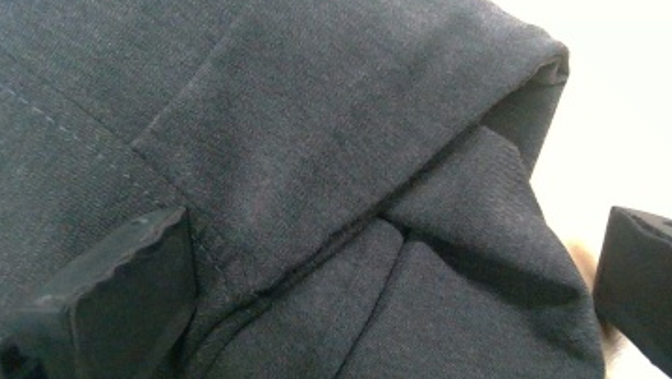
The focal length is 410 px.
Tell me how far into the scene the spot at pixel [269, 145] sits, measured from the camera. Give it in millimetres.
94 millimetres

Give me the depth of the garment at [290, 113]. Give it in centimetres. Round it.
10 centimetres

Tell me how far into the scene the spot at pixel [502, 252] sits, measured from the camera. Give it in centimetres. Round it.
8 centimetres

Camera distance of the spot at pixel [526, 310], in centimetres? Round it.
9 centimetres

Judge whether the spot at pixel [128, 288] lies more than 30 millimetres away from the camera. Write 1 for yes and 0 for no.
1

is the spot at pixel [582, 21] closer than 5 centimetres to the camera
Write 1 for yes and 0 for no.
0

